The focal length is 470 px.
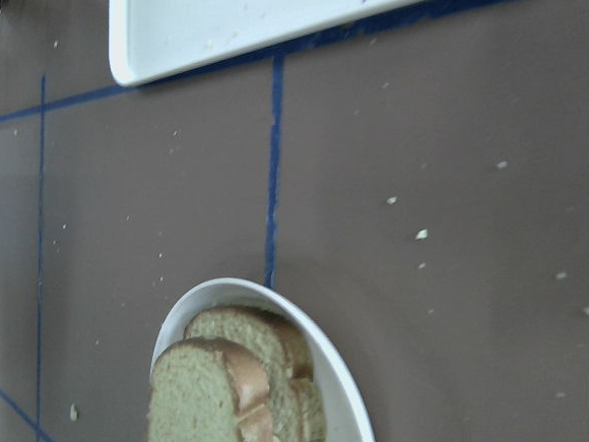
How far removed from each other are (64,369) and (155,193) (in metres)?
0.277

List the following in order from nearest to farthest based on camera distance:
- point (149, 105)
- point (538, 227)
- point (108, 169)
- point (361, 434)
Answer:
point (538, 227)
point (361, 434)
point (149, 105)
point (108, 169)

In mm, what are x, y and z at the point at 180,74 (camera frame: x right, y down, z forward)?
(-91, -117, 371)

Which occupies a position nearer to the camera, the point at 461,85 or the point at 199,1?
the point at 461,85

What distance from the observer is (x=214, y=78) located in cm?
34.2

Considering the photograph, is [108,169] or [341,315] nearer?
[341,315]

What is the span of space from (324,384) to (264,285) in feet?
0.243

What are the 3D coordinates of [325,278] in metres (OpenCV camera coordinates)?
(0.018, 0.034, 0.278)

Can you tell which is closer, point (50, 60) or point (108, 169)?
point (108, 169)

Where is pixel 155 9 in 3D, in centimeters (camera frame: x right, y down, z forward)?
(-11.6, -17.7, 38.9)

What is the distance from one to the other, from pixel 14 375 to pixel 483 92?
0.702 metres

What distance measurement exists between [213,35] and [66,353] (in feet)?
1.300

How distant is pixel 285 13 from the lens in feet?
0.951

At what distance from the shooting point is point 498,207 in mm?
210

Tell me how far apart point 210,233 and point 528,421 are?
0.231 m

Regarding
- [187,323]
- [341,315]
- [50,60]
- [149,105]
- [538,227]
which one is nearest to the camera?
[538,227]

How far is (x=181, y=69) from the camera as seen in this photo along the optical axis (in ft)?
1.168

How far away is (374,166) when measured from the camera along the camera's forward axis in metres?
0.252

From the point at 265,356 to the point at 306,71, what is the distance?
0.171 meters

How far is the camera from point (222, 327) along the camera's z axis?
0.301 meters

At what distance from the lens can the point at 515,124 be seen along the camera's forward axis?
0.669ft

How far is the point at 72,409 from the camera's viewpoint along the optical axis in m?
0.522

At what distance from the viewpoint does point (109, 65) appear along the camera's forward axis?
449 mm
